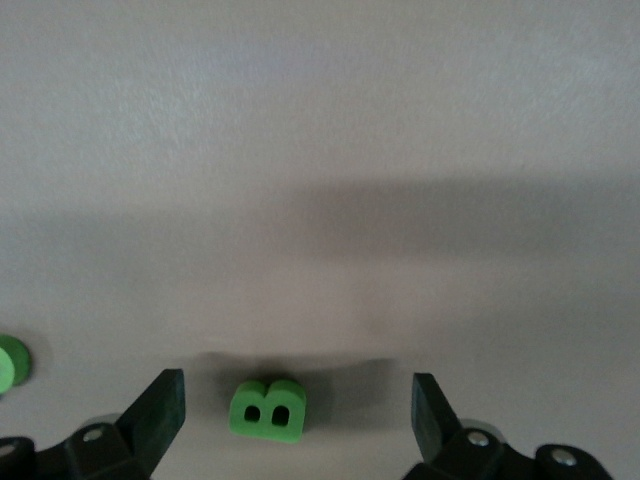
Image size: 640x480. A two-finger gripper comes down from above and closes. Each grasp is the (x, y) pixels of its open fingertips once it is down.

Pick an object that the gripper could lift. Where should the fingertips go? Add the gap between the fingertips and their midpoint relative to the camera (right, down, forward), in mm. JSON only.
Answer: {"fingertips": [[268, 444], [272, 351]], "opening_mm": 45, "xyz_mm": [-22, 66, 166]}

